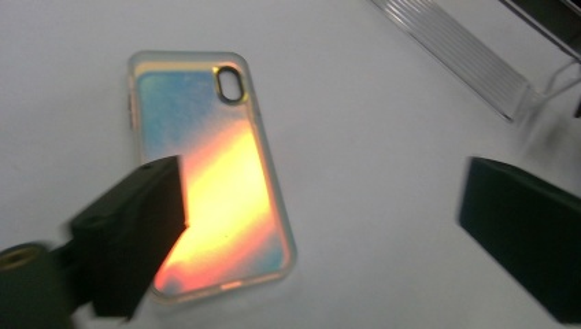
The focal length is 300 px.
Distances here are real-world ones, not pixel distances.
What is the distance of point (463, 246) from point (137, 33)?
268mm

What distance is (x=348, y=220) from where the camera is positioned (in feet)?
0.612

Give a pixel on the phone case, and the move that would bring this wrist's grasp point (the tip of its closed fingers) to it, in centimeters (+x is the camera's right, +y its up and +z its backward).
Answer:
[213, 170], offset (-5.5, -0.2, -6.2)

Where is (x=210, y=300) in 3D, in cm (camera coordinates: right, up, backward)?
(-3.9, -6.6, -14.3)

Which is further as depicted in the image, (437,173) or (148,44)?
(437,173)

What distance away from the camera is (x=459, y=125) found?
26.4 cm

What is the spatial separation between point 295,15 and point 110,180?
0.201 meters

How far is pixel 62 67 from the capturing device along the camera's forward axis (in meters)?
0.173

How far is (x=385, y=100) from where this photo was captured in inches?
9.76

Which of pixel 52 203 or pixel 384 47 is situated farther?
pixel 384 47

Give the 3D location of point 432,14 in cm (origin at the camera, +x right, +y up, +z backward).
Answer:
(16.0, 17.0, -33.4)

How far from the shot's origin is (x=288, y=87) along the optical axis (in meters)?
0.221

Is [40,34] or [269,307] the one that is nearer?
[269,307]

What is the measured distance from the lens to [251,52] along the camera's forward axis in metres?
0.225

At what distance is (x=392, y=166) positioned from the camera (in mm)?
218

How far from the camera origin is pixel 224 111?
194 millimetres

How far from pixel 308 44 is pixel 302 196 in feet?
0.451

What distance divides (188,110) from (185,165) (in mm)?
38
